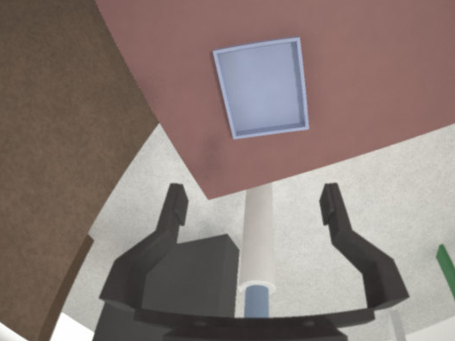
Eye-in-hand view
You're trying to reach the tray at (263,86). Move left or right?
right
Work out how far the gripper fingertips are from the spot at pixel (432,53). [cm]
around 32.8 centimetres
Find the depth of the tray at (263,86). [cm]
around 32.0 centimetres
